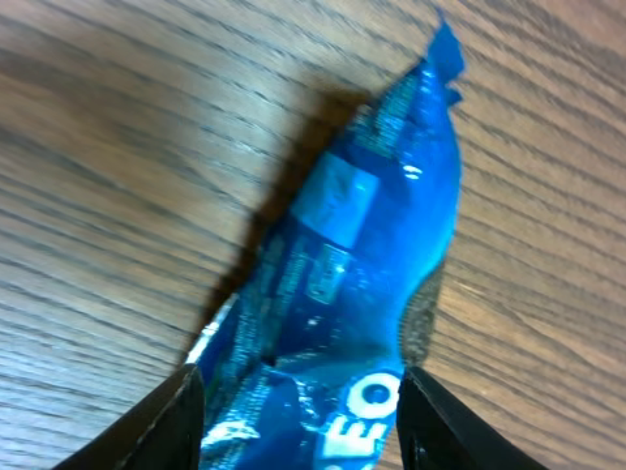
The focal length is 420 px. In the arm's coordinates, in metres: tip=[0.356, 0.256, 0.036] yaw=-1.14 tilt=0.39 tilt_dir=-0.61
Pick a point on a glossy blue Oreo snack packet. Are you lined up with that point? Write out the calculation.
Glossy blue Oreo snack packet: pixel (368, 248)
Spot straight below the gripper: (277, 354)
Offset right in the image ≈ 0.026 m
Offset up in the image ≈ 0.027 m
Image right, in the arm's axes = (cos(yaw), sin(yaw)) = (cos(-1.14), sin(-1.14)) = (0.418, -0.909)
Image up, in the arm's axes = (-sin(yaw), cos(yaw)) = (0.909, 0.418)
Move = offset right × image right + offset up × image up = 0.026 × (0.418, -0.909) + 0.027 × (0.909, 0.418) = (0.035, -0.012) m
Goal = tip + move = (0.356, 0.256) + (0.035, -0.012) = (0.391, 0.244) m
Distance to move = √(0.035² + (-0.012)²) = 0.037 m
Lined up (within 0.02 m)? 0.037 ≥ 0.02, so no
